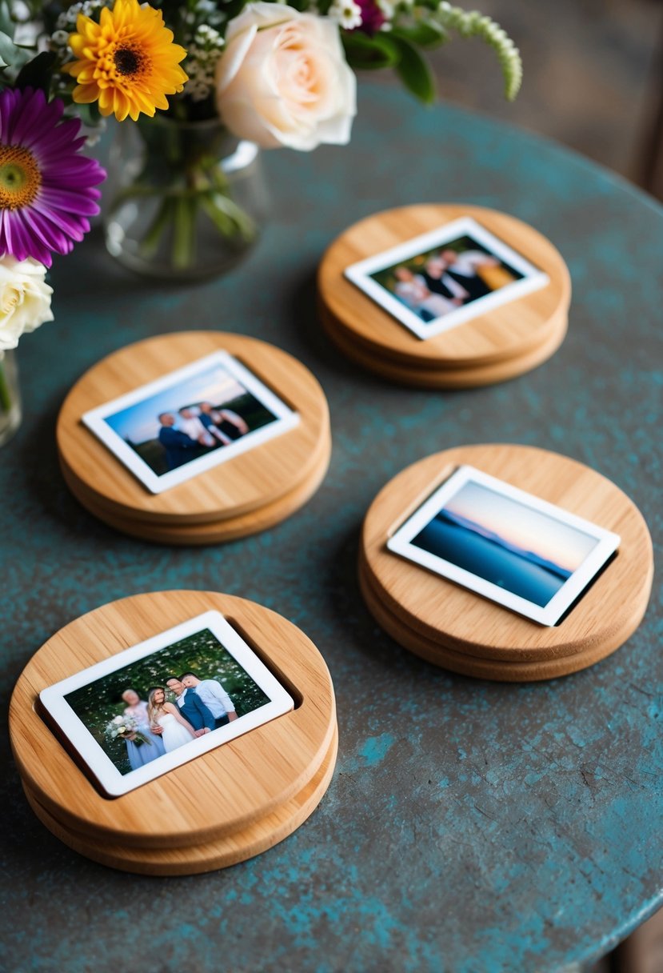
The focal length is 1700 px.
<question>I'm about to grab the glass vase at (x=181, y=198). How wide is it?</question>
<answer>7.1 cm</answer>
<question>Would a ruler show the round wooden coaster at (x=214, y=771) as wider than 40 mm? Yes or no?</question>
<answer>Yes</answer>
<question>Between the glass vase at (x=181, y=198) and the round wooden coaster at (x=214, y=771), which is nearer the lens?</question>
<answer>The round wooden coaster</answer>
